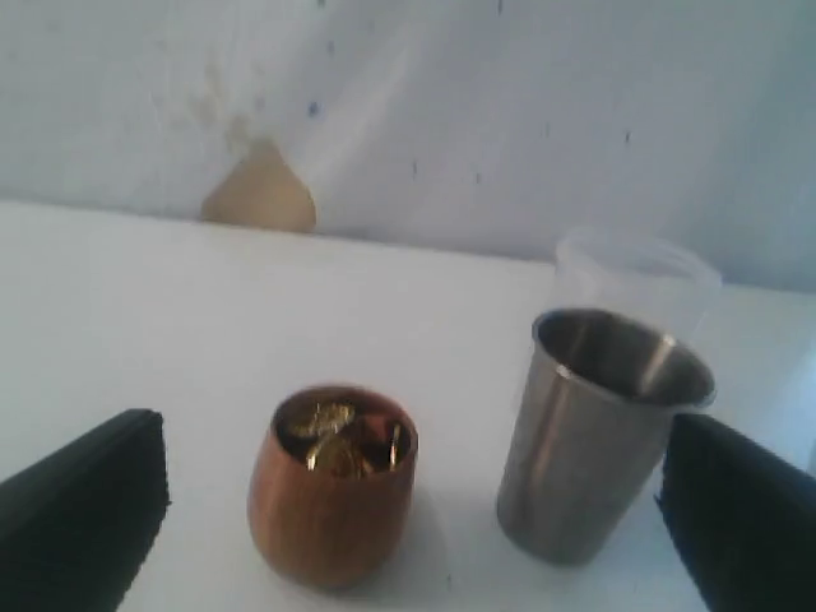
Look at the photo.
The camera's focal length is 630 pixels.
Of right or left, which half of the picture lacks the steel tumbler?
left
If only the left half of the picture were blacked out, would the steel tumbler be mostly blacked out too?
no
